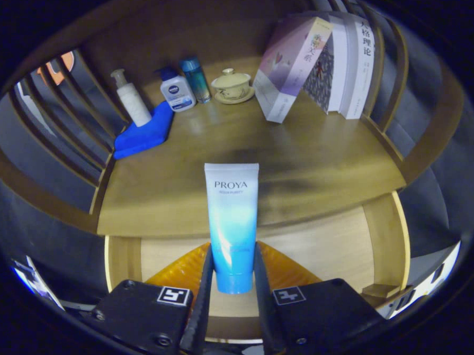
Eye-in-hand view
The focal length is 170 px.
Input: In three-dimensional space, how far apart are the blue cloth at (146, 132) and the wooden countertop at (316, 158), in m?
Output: It comes to 0.325 m.
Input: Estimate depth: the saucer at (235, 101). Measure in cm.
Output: That's 32.4 cm.
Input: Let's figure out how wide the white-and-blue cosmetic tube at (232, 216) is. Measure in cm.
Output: Close to 3.5 cm.
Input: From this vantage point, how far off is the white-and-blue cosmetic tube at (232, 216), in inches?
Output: The white-and-blue cosmetic tube at (232, 216) sits about 4.7 in away.
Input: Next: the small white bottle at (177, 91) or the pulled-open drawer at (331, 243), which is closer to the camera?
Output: The nearer one is the pulled-open drawer.
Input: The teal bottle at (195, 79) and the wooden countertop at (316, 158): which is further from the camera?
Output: The teal bottle.
